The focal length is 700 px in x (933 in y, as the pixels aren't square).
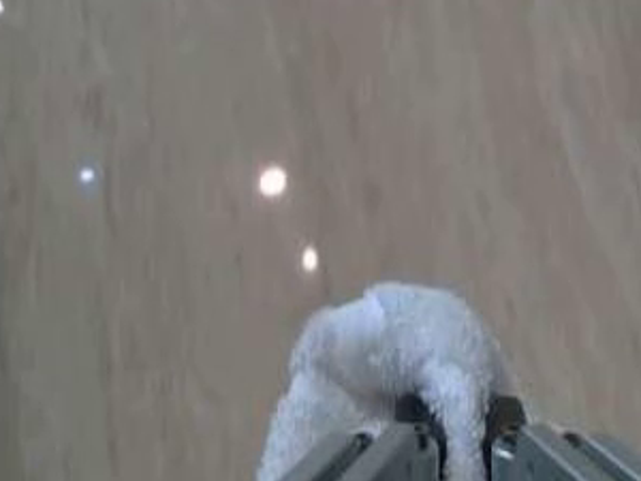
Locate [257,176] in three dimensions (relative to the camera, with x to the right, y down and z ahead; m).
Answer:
(-0.026, -0.022, 0.311)

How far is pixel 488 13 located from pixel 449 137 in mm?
50

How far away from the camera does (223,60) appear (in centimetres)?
32.5

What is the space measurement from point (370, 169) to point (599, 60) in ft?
0.364

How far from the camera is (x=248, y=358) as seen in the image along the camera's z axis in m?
0.295

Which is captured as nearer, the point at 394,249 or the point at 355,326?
the point at 355,326

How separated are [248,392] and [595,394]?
0.461 ft

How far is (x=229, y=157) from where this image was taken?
0.315 meters

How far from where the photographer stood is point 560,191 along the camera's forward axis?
0.950 ft

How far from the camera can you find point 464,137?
0.301 metres

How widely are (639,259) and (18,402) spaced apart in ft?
0.858

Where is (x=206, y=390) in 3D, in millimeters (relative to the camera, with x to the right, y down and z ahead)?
(-45, 45, 295)

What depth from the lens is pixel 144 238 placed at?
12.32 inches

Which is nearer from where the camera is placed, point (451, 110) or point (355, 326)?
point (355, 326)

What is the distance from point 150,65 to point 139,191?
0.046 meters

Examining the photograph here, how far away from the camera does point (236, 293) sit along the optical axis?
0.989 ft

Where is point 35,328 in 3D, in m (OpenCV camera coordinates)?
(-0.118, 0.027, 0.312)

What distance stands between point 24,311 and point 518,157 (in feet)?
0.709

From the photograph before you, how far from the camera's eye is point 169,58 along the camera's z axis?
1.082 ft

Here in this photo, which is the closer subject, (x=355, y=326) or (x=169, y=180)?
(x=355, y=326)

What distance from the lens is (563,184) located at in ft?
0.951
